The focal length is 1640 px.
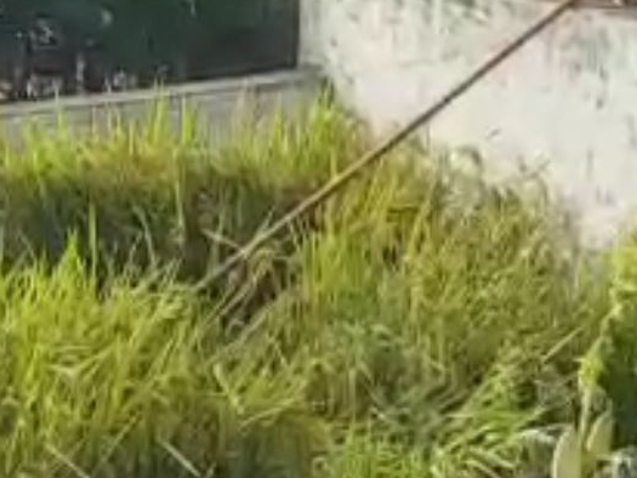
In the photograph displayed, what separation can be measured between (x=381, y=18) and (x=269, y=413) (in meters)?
3.25

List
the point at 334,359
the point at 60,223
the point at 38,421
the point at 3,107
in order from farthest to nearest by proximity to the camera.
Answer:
the point at 3,107, the point at 60,223, the point at 334,359, the point at 38,421

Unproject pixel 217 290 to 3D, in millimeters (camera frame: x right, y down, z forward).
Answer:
(-287, 147, 4650)

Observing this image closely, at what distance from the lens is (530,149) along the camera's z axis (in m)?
5.80

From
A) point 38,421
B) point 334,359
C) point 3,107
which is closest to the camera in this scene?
point 38,421

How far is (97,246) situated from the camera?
4.79m

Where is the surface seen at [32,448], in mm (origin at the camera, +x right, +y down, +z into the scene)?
(-574, 420, 3244)

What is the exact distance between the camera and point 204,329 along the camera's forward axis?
4001 mm

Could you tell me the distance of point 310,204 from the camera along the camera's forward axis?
15.5 feet

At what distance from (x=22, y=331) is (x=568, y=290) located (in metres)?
1.66

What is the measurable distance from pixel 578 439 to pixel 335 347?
225 cm

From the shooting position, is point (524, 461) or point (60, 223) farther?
point (60, 223)

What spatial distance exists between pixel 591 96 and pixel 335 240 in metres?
1.37

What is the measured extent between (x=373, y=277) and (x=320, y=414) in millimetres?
692

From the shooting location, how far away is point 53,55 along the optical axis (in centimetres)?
1784

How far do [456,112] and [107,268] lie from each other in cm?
199

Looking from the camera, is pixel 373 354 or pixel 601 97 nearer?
pixel 373 354

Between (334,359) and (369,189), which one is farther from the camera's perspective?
(369,189)

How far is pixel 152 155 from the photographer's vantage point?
17.2 feet

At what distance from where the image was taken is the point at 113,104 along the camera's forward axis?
6.22 meters

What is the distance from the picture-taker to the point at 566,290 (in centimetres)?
460

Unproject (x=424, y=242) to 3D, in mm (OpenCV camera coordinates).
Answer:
(303, 10, 4800)

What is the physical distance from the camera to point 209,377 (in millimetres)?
3651
